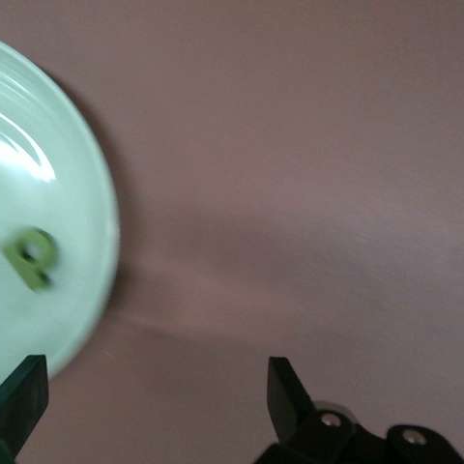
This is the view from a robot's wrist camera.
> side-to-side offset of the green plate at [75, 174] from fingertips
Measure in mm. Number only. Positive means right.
-45
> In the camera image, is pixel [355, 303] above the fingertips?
yes
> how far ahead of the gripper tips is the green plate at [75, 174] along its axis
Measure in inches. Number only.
1.6
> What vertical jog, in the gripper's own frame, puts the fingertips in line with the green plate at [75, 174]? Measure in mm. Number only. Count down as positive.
-91
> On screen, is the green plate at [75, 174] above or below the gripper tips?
above
